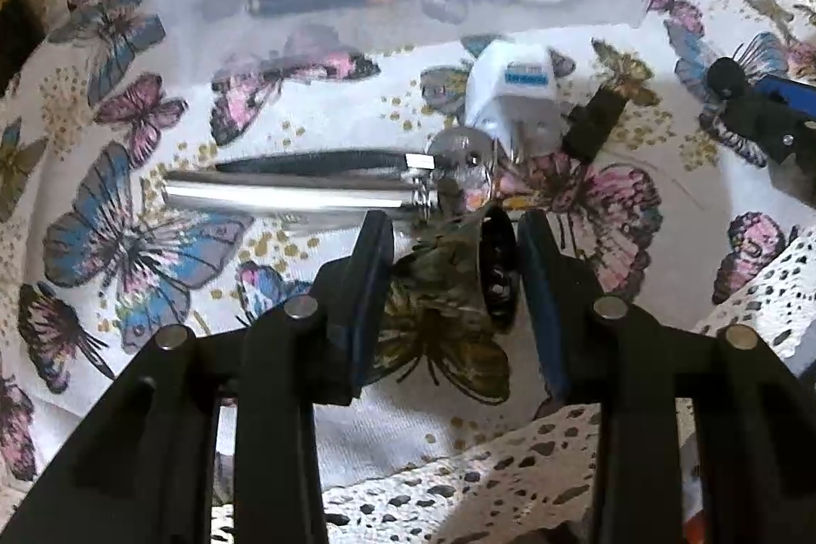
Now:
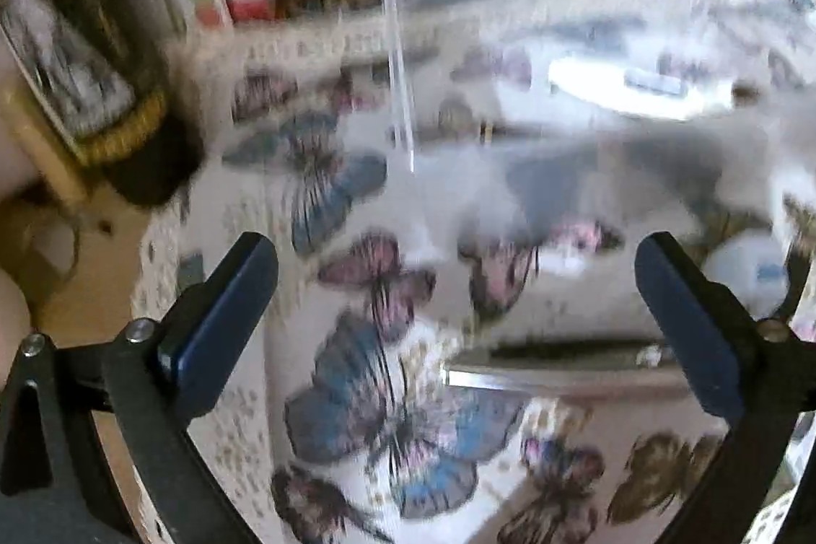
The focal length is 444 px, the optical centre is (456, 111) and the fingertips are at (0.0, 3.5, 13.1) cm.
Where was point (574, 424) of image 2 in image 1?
[296, 252]
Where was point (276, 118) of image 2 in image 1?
[96, 0]
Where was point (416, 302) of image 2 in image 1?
[165, 129]
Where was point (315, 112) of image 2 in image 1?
out of view
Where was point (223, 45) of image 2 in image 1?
out of view
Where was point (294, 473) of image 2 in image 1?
[40, 293]
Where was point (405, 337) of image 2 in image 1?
[149, 160]
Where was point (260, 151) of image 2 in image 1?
[78, 27]
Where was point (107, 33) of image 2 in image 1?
out of view
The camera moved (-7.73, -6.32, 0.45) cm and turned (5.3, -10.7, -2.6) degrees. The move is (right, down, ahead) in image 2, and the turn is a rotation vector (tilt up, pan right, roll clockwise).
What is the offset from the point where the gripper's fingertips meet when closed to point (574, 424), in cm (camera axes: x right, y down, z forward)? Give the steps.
Same point in image 1: (296, 252)
Lens distortion: too large to triangulate
Depth by eye ≈ 13.8 cm
Right of the camera ≈ 4.6 cm
Down from the camera ≈ 12.3 cm
Offset = (right, down, depth) - fingertips = (4.6, 12.3, 13.8) - (0.0, 3.5, 13.1) = (4.6, 8.8, 0.7) cm
Between the fingers? no
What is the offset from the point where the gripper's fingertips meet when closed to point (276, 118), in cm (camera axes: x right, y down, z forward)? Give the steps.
Same point in image 1: (96, 0)
Lens distortion: too large to triangulate
Depth by eye ≈ 25.0 cm
Right of the camera ≈ -10.8 cm
Down from the camera ≈ 0.4 cm
Offset = (right, down, depth) - fingertips = (-10.8, 0.4, 25.0) - (0.0, 3.5, 13.1) = (-10.8, -3.1, 11.9) cm
Between the fingers? no
